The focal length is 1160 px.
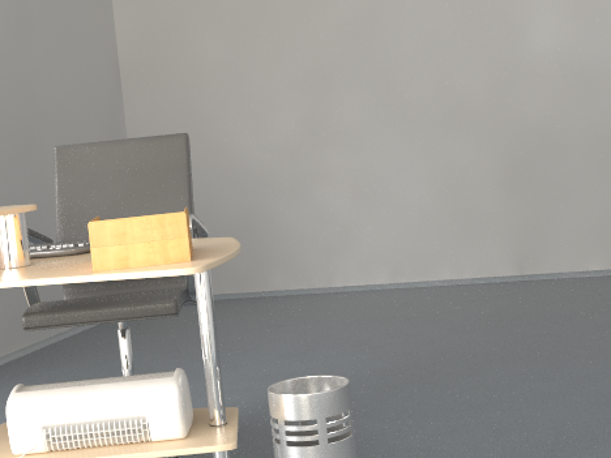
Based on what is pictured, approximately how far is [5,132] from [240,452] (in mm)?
2974

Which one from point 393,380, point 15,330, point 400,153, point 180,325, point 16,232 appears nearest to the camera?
point 16,232

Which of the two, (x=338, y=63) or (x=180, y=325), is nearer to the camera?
(x=180, y=325)

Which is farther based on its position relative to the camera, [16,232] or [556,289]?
[556,289]

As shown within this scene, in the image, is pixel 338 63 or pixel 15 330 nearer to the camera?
pixel 15 330

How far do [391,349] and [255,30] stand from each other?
9.07 feet

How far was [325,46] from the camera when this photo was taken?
7.10 metres

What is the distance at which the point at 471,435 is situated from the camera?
368cm

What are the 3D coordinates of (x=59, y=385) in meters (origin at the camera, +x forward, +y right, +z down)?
(2.92, -0.62, 0.39)

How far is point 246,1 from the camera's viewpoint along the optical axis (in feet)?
23.6

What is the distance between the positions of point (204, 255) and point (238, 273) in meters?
4.62

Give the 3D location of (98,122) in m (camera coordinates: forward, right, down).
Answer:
(7.15, -1.28, -0.66)

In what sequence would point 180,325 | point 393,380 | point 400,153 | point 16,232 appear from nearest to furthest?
1. point 16,232
2. point 393,380
3. point 180,325
4. point 400,153

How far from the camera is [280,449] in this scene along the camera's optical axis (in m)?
2.89

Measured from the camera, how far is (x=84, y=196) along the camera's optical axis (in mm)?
4085

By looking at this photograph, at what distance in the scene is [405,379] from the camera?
4.57 m

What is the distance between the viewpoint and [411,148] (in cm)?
702

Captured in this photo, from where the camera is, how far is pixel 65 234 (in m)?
4.06

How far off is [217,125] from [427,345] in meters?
2.67

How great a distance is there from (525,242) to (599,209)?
1.55 ft

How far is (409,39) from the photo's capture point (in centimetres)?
695

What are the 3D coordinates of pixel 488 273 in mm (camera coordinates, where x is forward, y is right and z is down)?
(6970, 1103, 265)

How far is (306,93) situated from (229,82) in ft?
1.68
